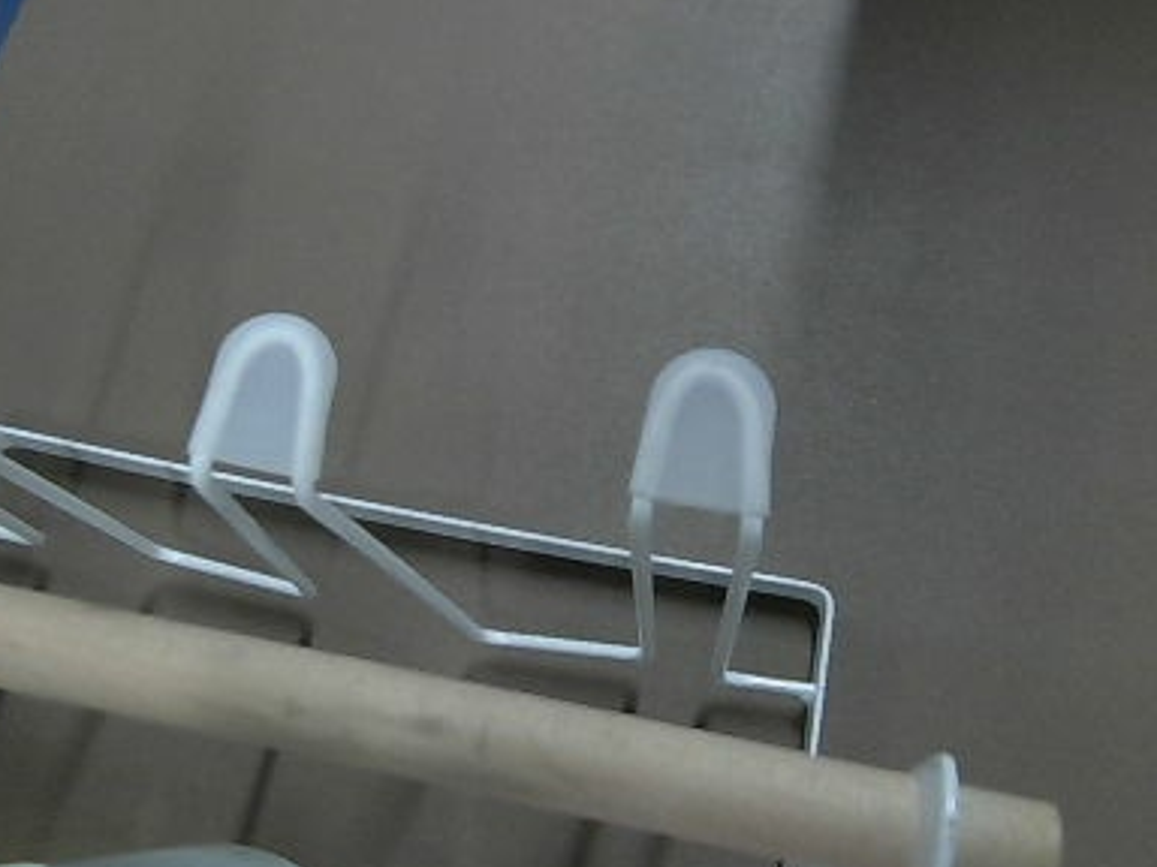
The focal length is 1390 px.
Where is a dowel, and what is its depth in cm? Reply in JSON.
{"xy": [576, 760], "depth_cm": 17.6}
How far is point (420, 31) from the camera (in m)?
0.421
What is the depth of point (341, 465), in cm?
37.5
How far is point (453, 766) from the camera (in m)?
0.177
